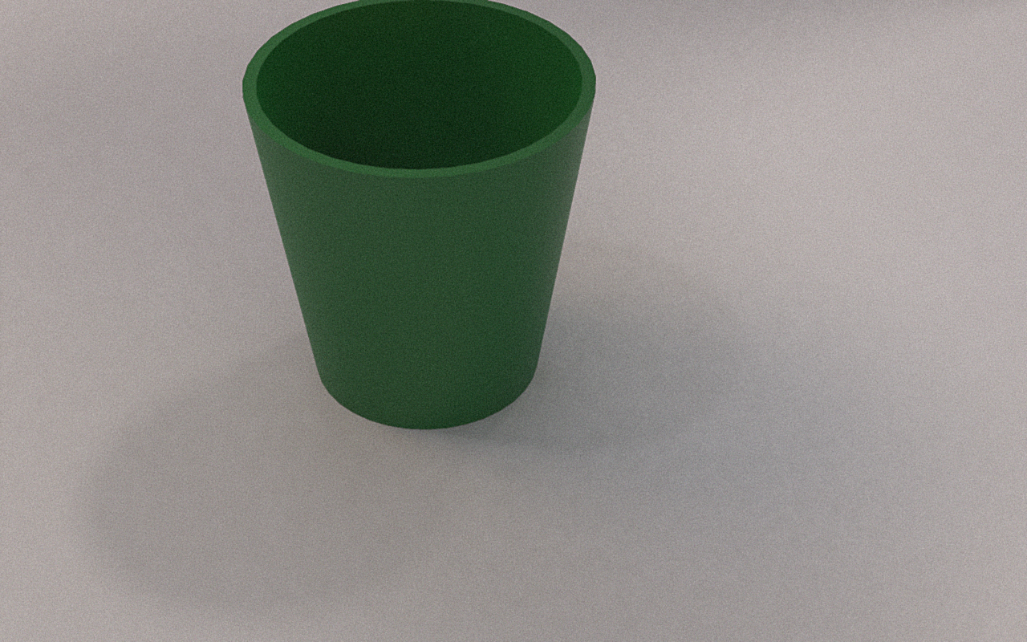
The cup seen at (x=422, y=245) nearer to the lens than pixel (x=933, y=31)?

Yes

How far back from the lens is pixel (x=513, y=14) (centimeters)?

42.8 cm

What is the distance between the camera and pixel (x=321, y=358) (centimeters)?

43.4 cm

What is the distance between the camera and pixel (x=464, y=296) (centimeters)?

40.3 cm

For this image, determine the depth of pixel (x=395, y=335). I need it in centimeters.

41.0 cm

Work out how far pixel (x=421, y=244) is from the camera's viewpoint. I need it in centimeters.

38.9 cm

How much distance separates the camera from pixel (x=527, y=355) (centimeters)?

43.4 cm

